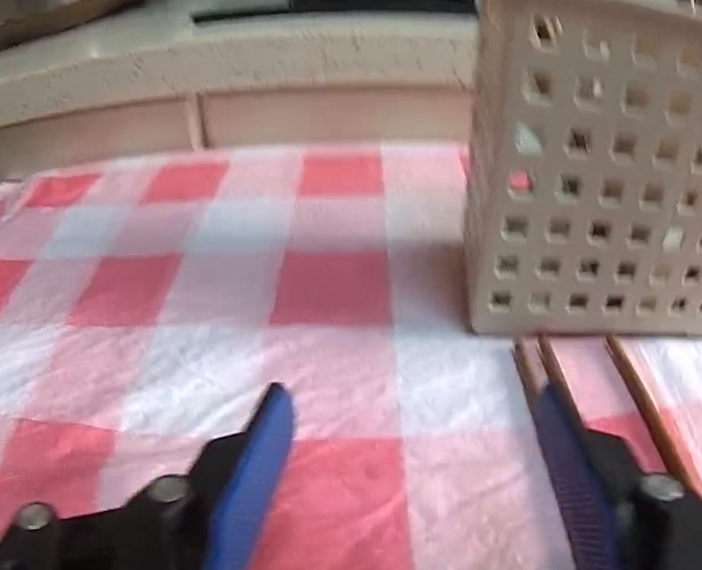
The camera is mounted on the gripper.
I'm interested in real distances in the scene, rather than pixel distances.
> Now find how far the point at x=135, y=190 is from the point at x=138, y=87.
7.7 cm
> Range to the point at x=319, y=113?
35.5 cm
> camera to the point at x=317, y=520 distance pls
15.2 cm
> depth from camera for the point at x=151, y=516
7.2 cm
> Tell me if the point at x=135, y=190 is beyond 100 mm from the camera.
yes
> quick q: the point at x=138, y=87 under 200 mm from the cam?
no
